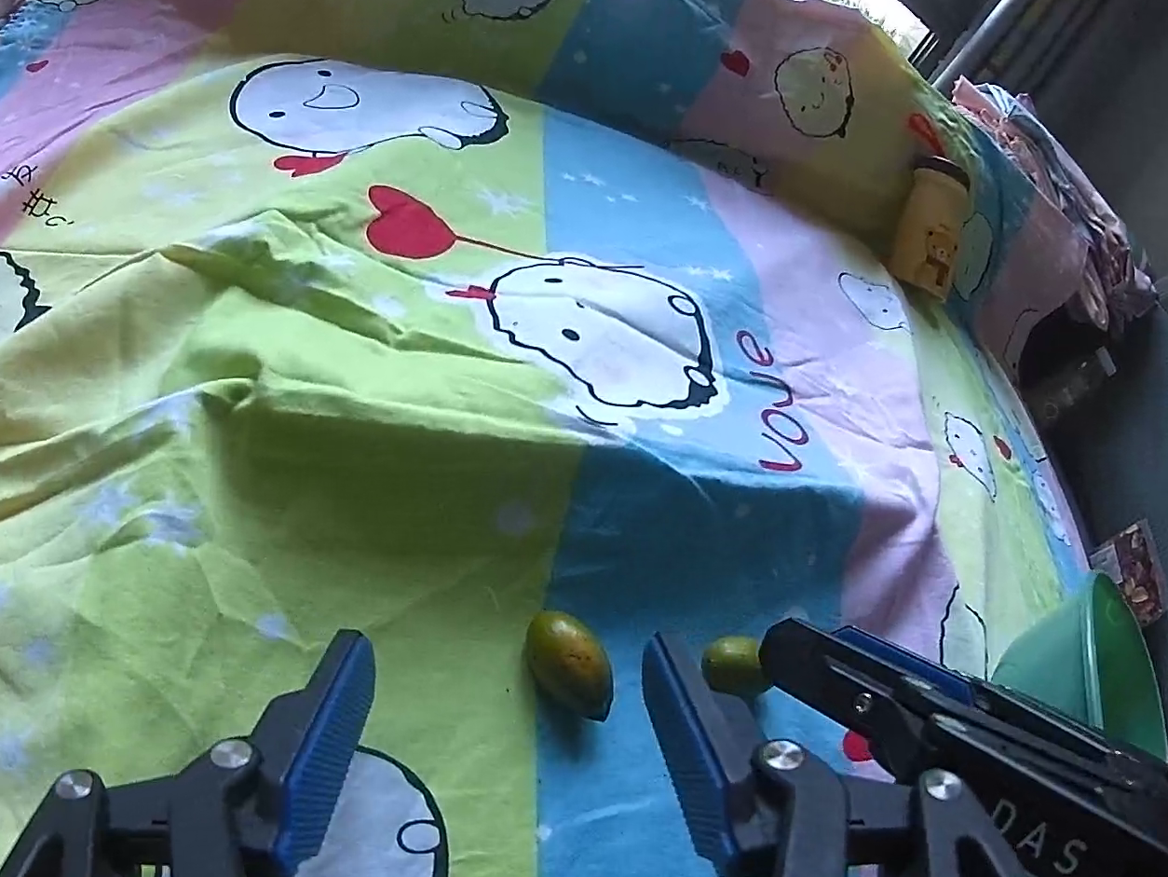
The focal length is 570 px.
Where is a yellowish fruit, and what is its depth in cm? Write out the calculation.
Pixel: (564, 656)
Opposite edges: (525, 636), (612, 685)
Apparent size = sqrt((612 - 525)**2 + (685 - 636)**2) = 100 px
True size ~ 2.6 cm
Depth = focal length * true size / apparent size = 570 * 2.6 / 100 = 14.8 cm
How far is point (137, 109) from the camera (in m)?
0.190
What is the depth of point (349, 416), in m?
0.133
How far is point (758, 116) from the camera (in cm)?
36.5
